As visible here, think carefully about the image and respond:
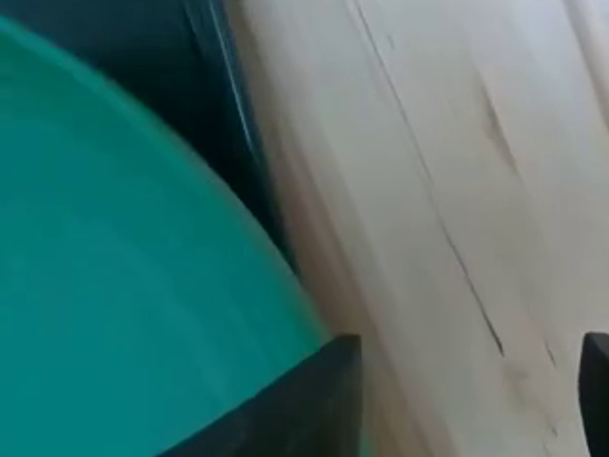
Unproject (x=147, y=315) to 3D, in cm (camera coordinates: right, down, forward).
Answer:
(-4.7, 2.7, 20.0)

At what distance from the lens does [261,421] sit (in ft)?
0.238

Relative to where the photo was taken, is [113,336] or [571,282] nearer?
[571,282]

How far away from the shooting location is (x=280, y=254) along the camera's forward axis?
0.184 meters

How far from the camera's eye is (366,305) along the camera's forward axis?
0.603ft

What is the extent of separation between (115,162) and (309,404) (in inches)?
5.34

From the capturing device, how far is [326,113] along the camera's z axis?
0.601 ft

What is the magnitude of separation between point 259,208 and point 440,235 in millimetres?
54

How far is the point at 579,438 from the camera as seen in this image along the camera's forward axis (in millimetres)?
163

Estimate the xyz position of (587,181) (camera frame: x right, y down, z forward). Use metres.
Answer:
(0.077, -0.013, 0.158)

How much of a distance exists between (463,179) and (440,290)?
33 millimetres

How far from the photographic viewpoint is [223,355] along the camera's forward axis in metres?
0.190

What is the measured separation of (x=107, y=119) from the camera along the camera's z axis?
19.0 cm

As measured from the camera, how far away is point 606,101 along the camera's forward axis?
155 mm

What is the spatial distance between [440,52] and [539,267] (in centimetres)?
6.6

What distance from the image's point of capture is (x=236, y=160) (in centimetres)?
18.6

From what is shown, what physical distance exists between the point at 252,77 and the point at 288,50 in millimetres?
14

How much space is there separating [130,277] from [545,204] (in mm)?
126

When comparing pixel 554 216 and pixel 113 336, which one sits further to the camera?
pixel 113 336

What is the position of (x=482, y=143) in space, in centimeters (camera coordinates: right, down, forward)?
(5.0, -2.4, 16.7)
